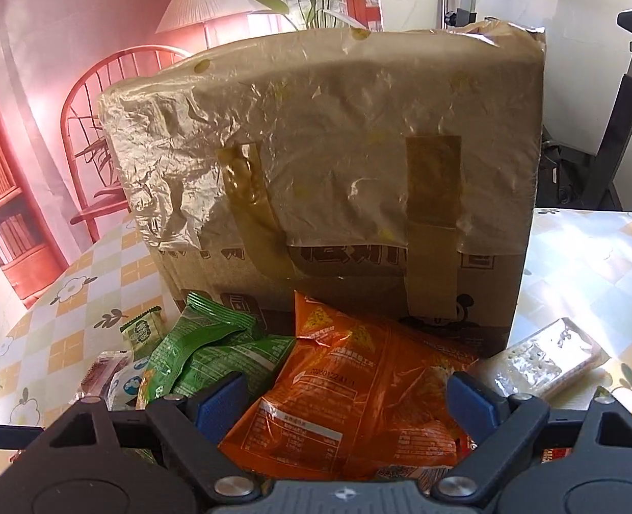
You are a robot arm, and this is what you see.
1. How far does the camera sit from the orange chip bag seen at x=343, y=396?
Around 0.176 m.
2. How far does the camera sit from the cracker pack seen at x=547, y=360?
Around 0.220 m.
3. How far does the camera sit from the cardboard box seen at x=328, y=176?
Around 0.210 m.
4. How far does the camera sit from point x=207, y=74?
Around 0.188 m.
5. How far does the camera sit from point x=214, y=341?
Around 0.236 m.
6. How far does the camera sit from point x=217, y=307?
Around 0.281 m.
